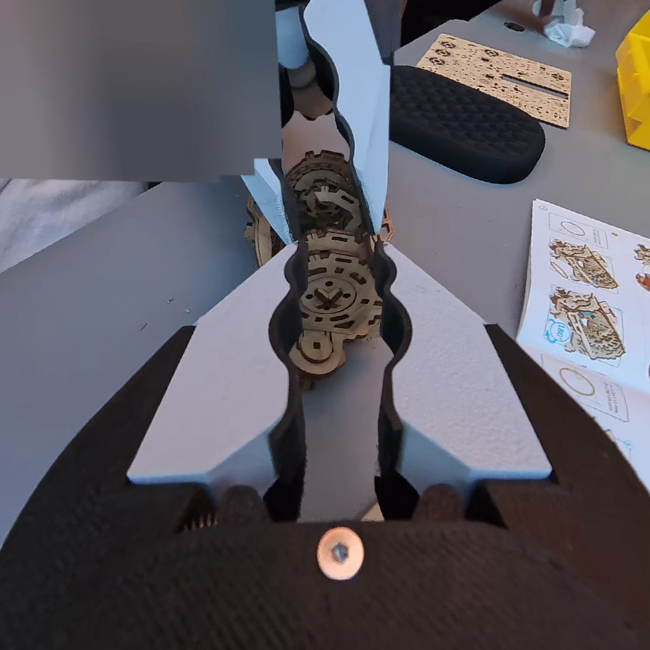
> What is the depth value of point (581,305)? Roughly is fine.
~24 cm.
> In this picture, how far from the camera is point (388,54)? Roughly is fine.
~14 cm.
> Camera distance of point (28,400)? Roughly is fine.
~19 cm.
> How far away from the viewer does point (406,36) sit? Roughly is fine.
~103 cm.
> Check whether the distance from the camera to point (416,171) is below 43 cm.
Yep.
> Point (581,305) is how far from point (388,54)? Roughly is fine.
~19 cm.
